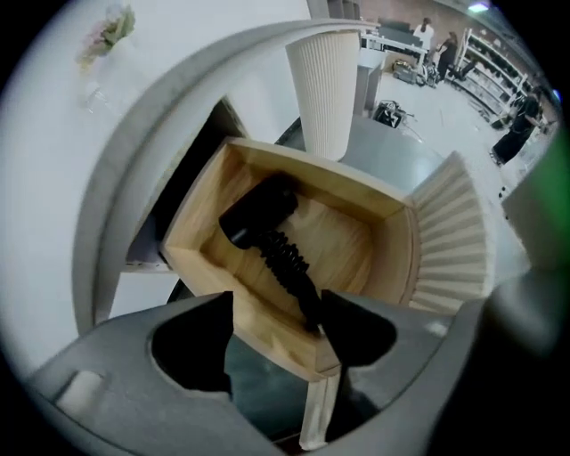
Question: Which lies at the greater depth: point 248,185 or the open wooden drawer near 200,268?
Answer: Point 248,185, it's more distant.

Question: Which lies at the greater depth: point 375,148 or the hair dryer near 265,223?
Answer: Point 375,148, it's more distant.

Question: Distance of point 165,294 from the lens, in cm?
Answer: The camera is 64.4 cm from point 165,294.

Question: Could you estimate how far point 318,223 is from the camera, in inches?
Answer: Depth: 8.7 in.

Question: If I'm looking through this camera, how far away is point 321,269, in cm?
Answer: Around 20.6 cm.

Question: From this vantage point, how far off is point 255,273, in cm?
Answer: It's about 22.4 cm away.

